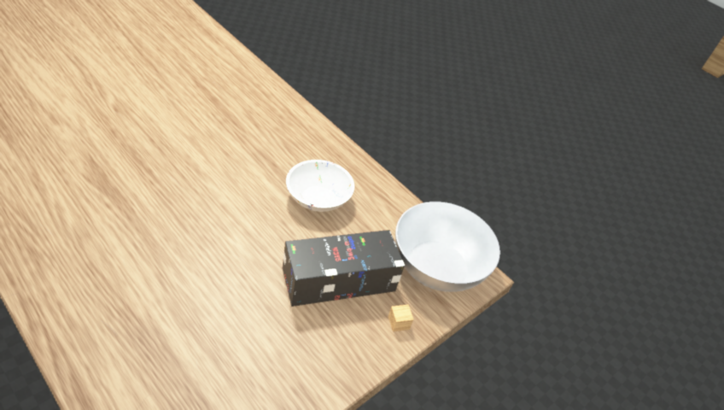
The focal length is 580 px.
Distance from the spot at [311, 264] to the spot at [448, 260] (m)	0.24
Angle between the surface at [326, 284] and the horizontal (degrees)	90
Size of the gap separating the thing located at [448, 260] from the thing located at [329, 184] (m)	0.09
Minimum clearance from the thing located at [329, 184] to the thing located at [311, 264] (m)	0.08
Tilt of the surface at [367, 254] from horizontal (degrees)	0
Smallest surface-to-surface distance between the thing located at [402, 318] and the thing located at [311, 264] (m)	0.04
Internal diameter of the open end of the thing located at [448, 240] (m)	0.16
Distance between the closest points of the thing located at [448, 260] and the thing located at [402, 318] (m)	0.04
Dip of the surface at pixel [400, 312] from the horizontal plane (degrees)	0
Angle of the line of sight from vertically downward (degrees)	45
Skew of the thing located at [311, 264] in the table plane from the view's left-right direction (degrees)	16
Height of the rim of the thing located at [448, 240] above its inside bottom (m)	0.06
